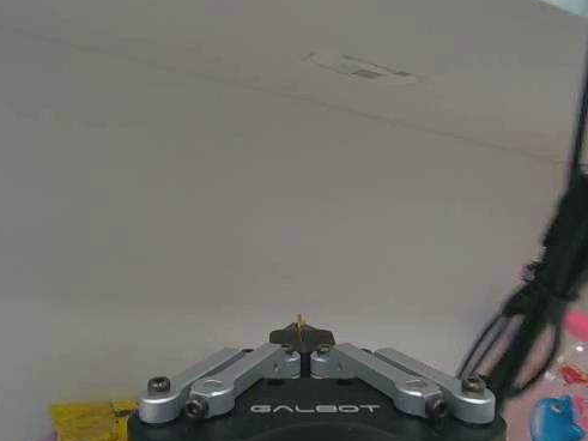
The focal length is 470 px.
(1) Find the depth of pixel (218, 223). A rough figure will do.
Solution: I'd say 38 cm.
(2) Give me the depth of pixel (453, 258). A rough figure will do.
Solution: Depth: 49 cm.
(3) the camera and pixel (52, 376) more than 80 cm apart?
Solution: No
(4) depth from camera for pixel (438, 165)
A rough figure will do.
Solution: It's roughly 46 cm from the lens.
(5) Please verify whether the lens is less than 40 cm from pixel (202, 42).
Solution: Yes
